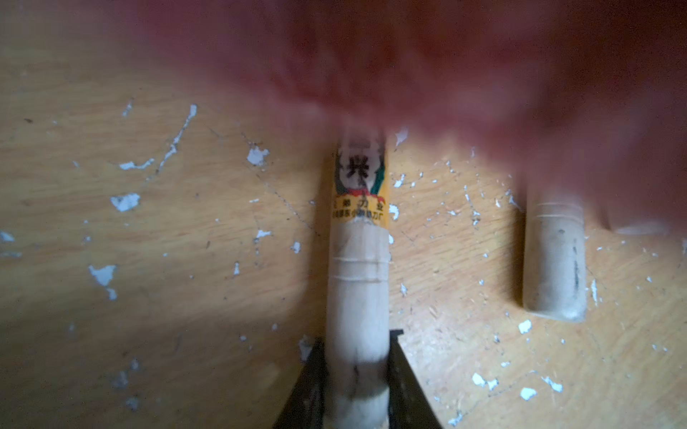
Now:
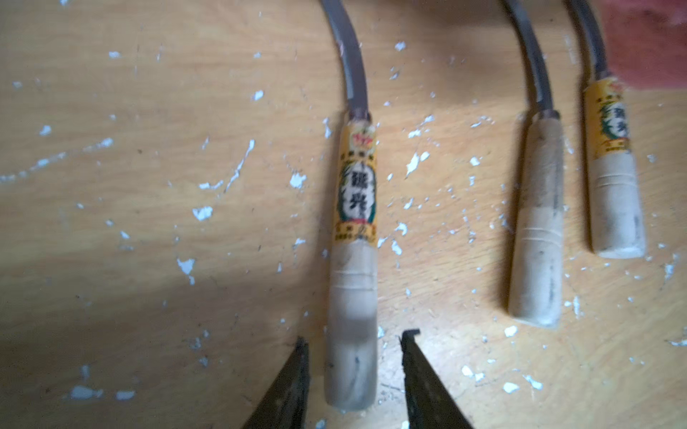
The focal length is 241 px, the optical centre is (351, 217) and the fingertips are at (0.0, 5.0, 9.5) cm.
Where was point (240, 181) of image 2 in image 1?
[178, 158]
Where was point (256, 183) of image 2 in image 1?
[201, 160]
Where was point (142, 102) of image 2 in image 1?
[33, 55]
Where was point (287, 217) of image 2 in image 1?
[245, 204]
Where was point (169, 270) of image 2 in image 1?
[79, 282]
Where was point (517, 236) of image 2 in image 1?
[529, 214]
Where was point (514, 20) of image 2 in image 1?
out of view
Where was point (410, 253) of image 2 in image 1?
[404, 241]
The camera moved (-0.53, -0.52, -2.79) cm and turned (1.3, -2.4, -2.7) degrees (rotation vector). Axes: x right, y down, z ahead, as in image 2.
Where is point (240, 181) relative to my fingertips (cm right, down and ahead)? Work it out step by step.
Match in image 1: (178, 158)
Lens distortion: small
Without the rotation = (178, 158) rotated by (-1.3, 2.4, 2.7) degrees = (196, 158)
Disparity in x = 196 − 240 = -44 px
Pixels from centre = 196 − 351 = -155 px
Depth = (focal length × move right − pixels from centre × move ahead) / disparity = (241 × (-0.53) − (-155) × (-2.79)) / (-44) = (-127.73 − 432.45) / (-44) = -560.18 / (-44) = 12.7 cm
Right of the camera = (x − centre x) × depth / focal length = (240 − 351) × 12.7 / 241 = -5.8 cm
Down from the camera = (y − centre y) × depth / focal length = (181 − 217) × 12.7 / 241 = -1.9 cm
From the fingertips = (right, down, depth) − fingertips = (-5.8, -1.9, 12.7) − (0.0, 5.0, 9.5) = (-5.8, -6.9, 3.2) cm
Would the fingertips close on that exact spot? no
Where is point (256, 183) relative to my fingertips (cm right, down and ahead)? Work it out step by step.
Match in image 1: (201, 160)
Lens distortion: small
Without the rotation = (201, 160) rotated by (-1.3, 2.4, 2.7) degrees = (218, 161)
Disparity in x = 218 − 256 = -38 px
Pixels from centre = 218 − 351 = -133 px
Depth = (focal length × move right − pixels from centre × move ahead) / disparity = (241 × (-0.53) − (-133) × (-2.79)) / (-38) = (-127.73 − 371.07) / (-38) = -498.8 / (-38) = 13.1 cm
Right of the camera ≈ -5.2 cm
Down from the camera ≈ -1.7 cm
From the fingertips = (right, down, depth) − fingertips = (-5.2, -1.7, 13.1) − (0.0, 5.0, 9.5) = (-5.2, -6.7, 3.6) cm
Would the fingertips close on that exact spot? no
